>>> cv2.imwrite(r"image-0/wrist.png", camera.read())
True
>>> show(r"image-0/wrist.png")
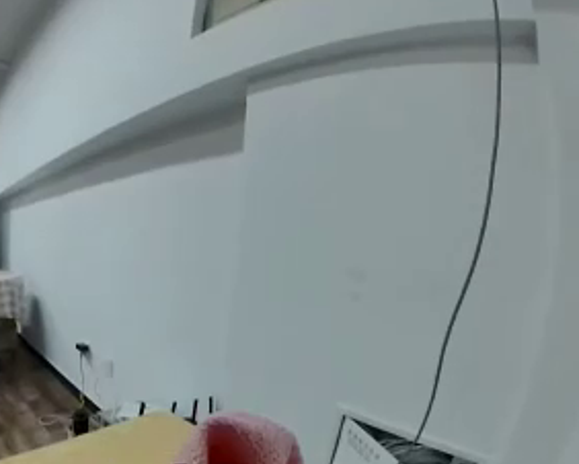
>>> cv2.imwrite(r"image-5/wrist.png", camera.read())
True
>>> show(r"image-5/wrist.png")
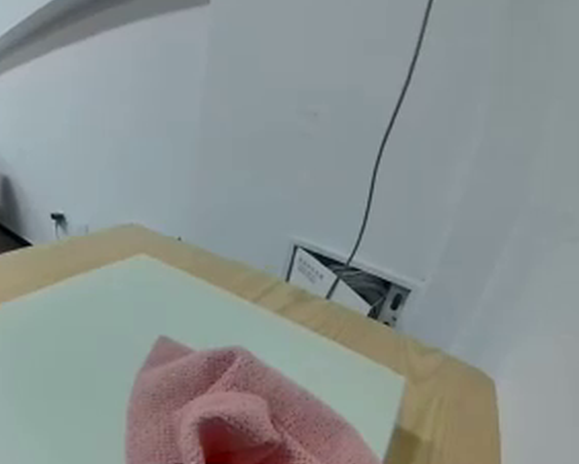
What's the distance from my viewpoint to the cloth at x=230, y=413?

9.8 cm

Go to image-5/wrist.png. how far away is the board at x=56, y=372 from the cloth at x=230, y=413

9.5 cm

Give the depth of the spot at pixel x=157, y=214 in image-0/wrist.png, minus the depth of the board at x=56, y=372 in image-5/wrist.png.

101.4 cm

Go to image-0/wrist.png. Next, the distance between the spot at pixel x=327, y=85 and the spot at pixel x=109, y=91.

96.4 cm

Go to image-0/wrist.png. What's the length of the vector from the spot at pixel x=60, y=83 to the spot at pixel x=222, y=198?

146.5 cm

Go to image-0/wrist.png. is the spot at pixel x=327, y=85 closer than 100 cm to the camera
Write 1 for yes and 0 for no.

1

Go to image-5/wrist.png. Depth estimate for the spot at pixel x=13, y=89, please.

146.9 cm

